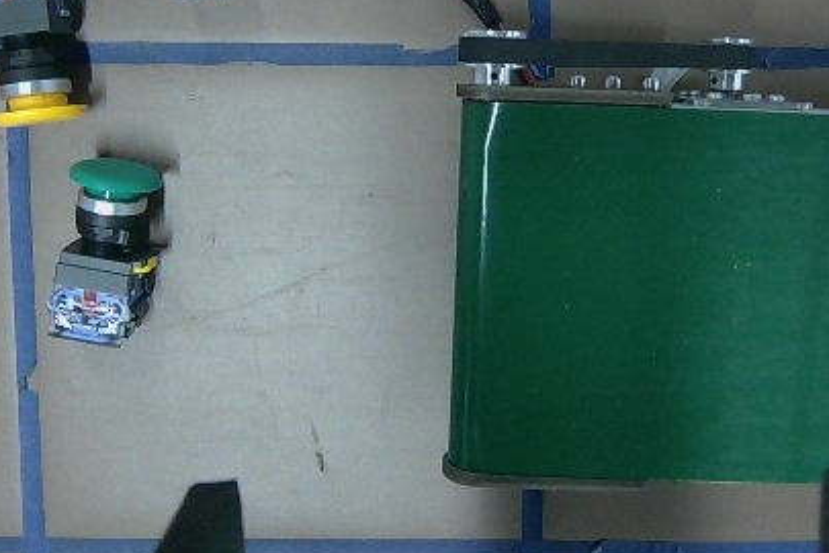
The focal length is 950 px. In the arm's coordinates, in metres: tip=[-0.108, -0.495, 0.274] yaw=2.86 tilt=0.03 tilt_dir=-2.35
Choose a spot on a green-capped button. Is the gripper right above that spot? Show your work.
Green-capped button: at (109, 179)
Going straight down, the gripper lands at: (477, 260)
Error right in the picture ≈ -0.156 m
Error up in the picture ≈ 0.030 m
Picture right, in the arm's axes = (cos(yaw), sin(yaw)) = (cos(2.86), sin(2.86)) = (-0.961, 0.278)
Picture up, in the arm's axes = (-sin(yaw), cos(yaw)) = (-0.278, -0.961)
Move = error right × picture right + error up × picture up = -0.156 × (-0.961, 0.278) + 0.030 × (-0.278, -0.961) = (0.142, -0.072) m
New position = tip + move = (-0.108, -0.495) + (0.142, -0.072) = (0.034, -0.567) m
Length of the move = √(0.142² + (-0.072)²) = 0.159 m
Lined up (within 0.02 m)? 0.159 ≥ 0.02, so no
